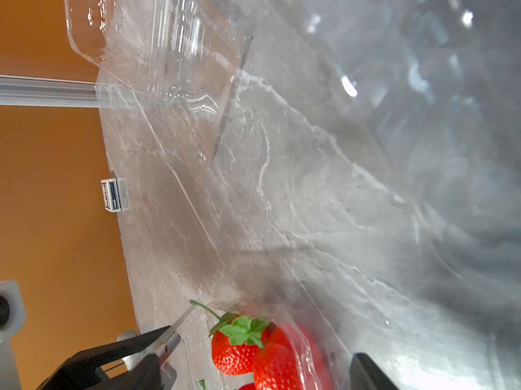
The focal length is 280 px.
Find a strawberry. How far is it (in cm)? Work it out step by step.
Pixel: (240, 334)
Edge pixels: (215, 365), (231, 312)
Size in pixels = sqrt((231 - 215)^2 + (365 - 312)^2) = 55 px
Physical size ≈ 3.4 cm
Distance = focal length * physical size / size in pixels = 280 * 3.4 / 55 = 17.3 cm
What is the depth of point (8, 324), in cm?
17.8
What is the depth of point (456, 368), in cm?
9.8
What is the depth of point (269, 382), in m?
0.147
